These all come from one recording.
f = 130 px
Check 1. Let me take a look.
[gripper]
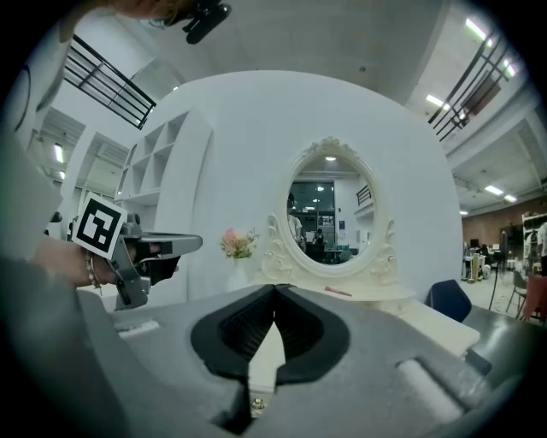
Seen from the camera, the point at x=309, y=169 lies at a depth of 26.5 inches.
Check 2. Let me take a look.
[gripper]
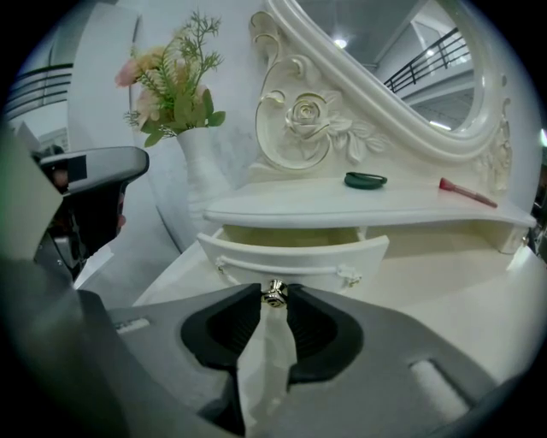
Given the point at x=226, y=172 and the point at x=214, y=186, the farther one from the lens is the point at x=226, y=172.
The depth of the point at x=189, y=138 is 6.2 inches.
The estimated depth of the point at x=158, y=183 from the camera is 14.4 inches.
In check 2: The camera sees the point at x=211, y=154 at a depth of 7.5 inches.
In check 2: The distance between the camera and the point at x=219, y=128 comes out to 9.2 inches.
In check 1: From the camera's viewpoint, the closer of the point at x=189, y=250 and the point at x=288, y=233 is the point at x=189, y=250.
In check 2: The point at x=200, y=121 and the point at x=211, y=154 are 2.2 inches apart.
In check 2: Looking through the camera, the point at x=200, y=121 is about 6.0 inches away.
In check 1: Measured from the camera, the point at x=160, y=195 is 21.2 inches away.
